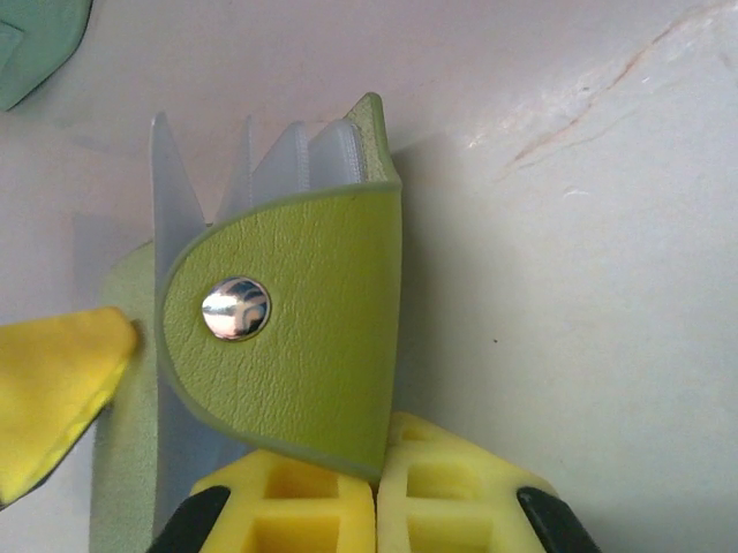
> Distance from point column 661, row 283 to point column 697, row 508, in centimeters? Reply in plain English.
About 3.5 centimeters, straight-line.
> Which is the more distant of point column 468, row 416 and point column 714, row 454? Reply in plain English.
Point column 468, row 416 lies farther out.
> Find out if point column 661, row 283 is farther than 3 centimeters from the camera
Yes
